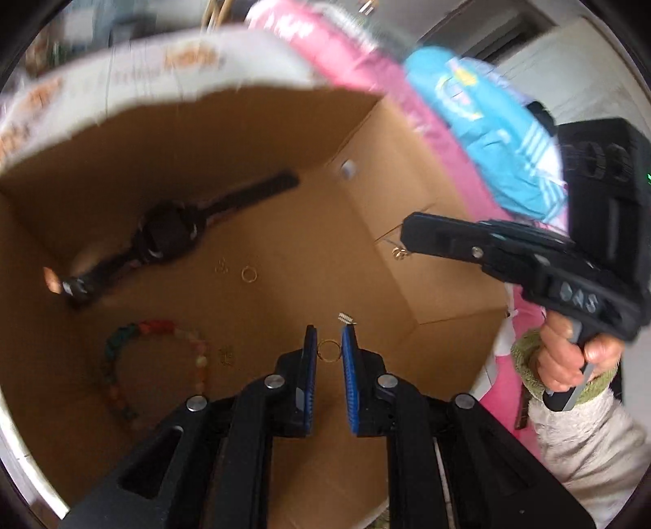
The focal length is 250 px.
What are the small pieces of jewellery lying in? They are lying in a brown cardboard box.
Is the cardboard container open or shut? It is open at the top, so its contents can be seen.
How far is the earring @ (398, 253) from me, looking through this camera? I need it in mm. A rough figure will do. 241 mm.
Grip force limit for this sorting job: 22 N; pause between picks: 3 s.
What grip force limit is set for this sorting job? 22 N
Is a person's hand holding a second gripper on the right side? Yes, a hand on the right is holding another gripper device.
Estimate how far point (363, 265) lies from the earring @ (398, 253) in the physical scene. I need it in mm. A rough figure will do. 38 mm.
